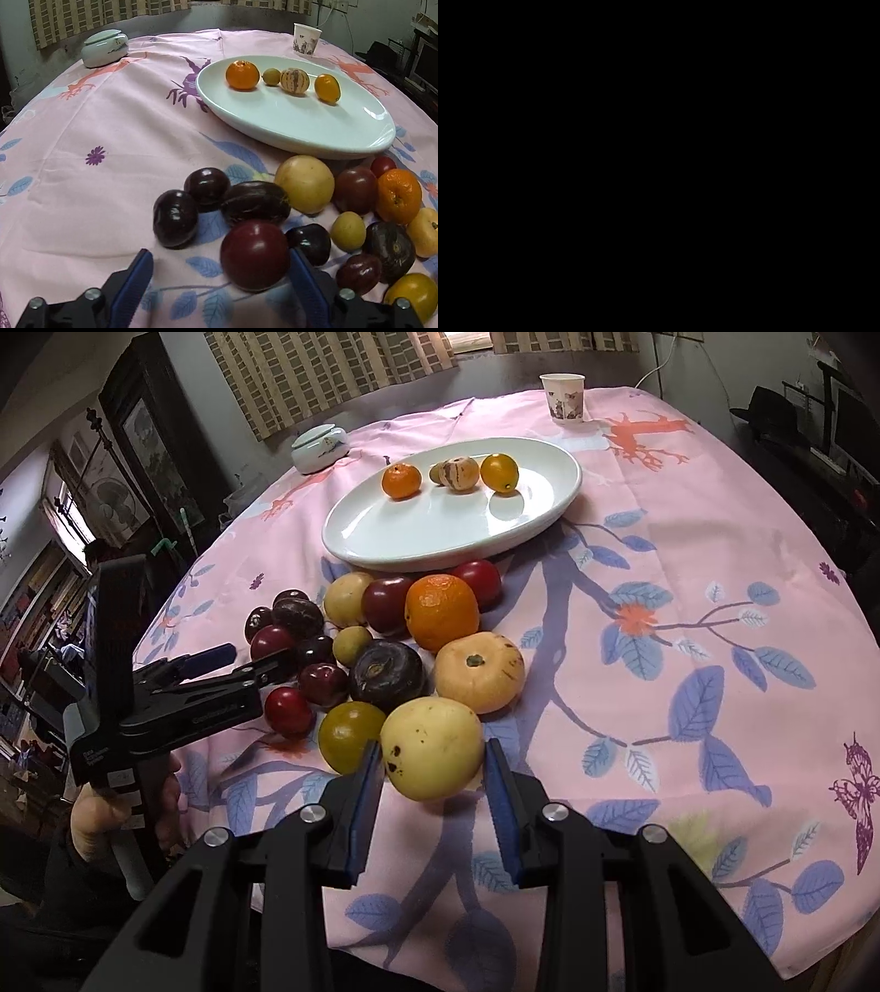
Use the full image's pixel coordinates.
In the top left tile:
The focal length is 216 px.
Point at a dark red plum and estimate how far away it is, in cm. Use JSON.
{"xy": [256, 256], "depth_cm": 9.7}
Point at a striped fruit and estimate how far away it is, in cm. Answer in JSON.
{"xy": [294, 81], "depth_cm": 24.0}
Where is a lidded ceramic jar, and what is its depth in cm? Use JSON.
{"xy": [105, 49], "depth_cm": 39.4}
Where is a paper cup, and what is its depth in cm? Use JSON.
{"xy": [307, 40], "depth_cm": 38.6}
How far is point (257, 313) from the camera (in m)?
0.108
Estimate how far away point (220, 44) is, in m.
0.456
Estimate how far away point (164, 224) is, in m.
0.123
